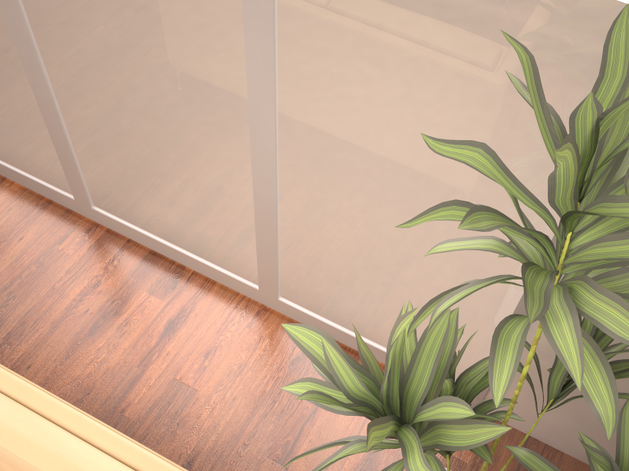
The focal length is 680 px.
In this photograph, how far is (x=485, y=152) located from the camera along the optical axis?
3.99 feet

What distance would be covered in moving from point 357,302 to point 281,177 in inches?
24.6

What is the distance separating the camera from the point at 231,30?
6.68ft

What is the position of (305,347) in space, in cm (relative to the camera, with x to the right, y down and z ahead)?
(-2, 23, 136)

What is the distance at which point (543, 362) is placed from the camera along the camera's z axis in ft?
7.74

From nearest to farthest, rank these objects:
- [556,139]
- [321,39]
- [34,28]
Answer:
[556,139], [321,39], [34,28]

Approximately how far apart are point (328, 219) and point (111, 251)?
52.4 inches

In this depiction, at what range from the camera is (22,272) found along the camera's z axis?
3167mm

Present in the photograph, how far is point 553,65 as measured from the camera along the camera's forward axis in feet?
5.22

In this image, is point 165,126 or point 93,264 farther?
point 93,264

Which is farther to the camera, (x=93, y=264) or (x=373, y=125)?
(x=93, y=264)

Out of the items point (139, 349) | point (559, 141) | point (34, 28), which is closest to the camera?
point (559, 141)

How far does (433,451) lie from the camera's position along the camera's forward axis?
5.76 ft

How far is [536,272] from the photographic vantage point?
1.20 meters

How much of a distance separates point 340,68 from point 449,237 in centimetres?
63

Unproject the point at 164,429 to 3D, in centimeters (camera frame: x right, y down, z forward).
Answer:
(-61, 79, 270)

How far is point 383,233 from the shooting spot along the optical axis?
7.58ft

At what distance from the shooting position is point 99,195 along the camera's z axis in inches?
124

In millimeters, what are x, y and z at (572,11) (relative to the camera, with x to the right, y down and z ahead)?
(550, -475, 1487)

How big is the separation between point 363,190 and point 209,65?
61cm

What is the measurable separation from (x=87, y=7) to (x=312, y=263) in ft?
3.80

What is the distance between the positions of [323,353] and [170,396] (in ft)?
5.29

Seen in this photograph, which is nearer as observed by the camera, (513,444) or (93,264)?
(513,444)
